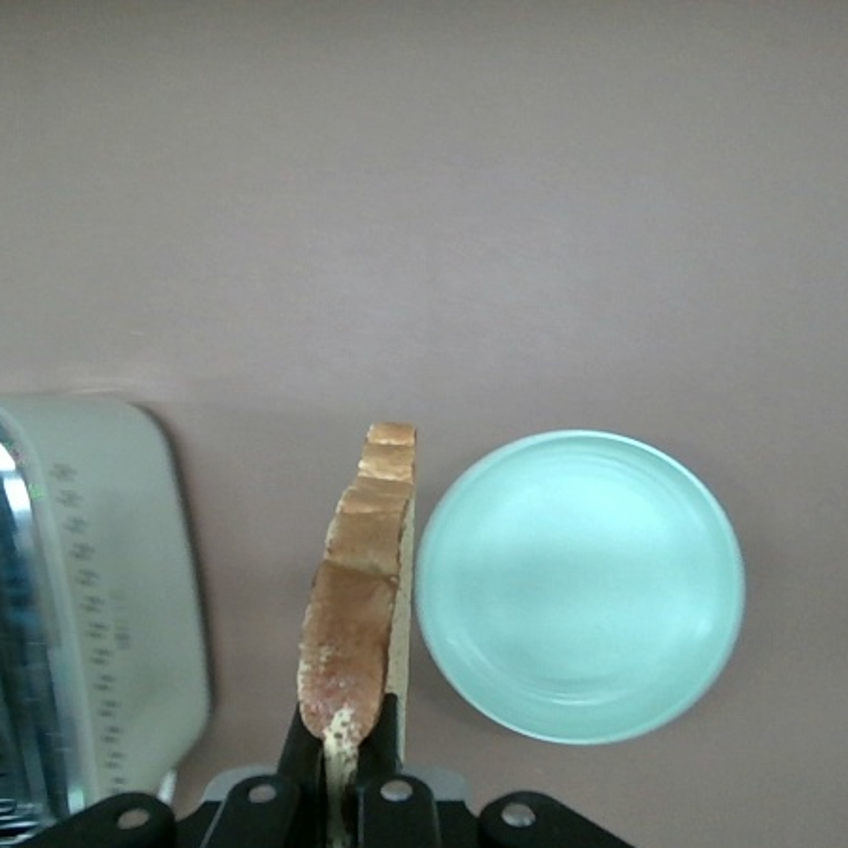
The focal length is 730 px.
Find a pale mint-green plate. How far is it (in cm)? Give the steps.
Position in the image: (581, 564)
Edges: (562, 742), (596, 433)
Size in pixels = sqrt((596 - 562)**2 + (742 - 433)**2) = 311 px
True size ~ 19.8 cm
Depth = focal length * true size / size in pixels = 730 * 19.8 / 311 = 46.5 cm
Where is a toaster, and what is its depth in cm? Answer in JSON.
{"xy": [16, 526], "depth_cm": 32.0}
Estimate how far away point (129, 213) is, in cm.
48.7
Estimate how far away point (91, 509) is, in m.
0.373
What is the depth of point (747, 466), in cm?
45.9
